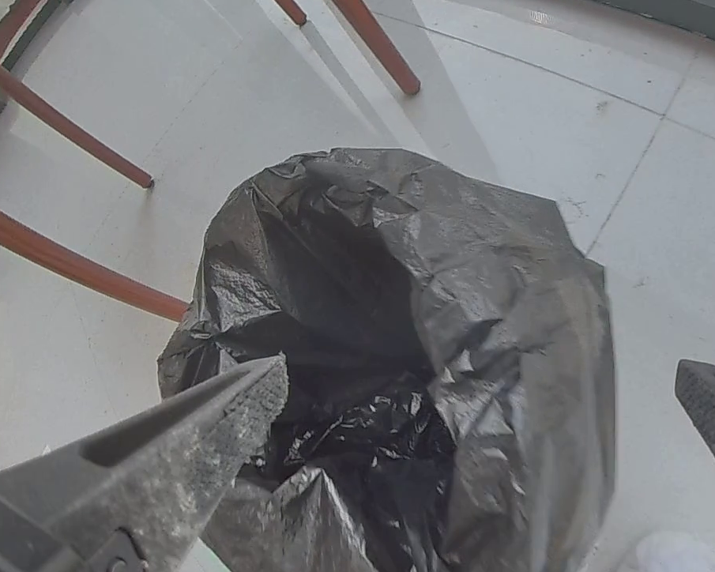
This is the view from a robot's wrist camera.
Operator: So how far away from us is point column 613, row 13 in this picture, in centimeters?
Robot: 38.4 cm
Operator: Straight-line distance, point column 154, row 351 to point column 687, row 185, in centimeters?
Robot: 76.0 cm
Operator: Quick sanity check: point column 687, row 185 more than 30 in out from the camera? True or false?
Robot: false
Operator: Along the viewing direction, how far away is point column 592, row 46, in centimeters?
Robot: 39.4 cm
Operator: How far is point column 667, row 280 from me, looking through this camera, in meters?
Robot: 0.319 m
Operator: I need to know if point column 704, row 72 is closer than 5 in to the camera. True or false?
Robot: false
